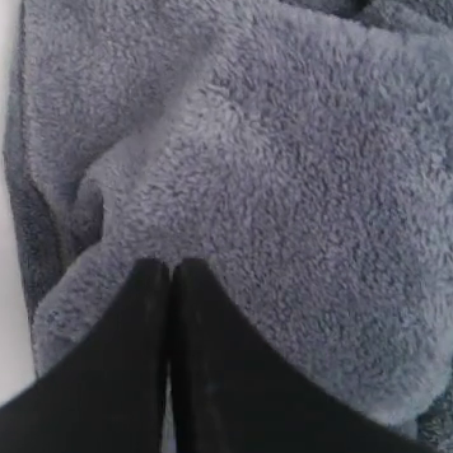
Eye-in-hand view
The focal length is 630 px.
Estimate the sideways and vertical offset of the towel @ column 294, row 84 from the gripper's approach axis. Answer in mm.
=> The sideways and vertical offset from the gripper's axis to the towel @ column 294, row 84 is 34 millimeters right and 35 millimeters up.
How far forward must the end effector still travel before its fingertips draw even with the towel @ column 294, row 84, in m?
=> The gripper's remaining advance to be level with the towel @ column 294, row 84 is 0.062 meters.
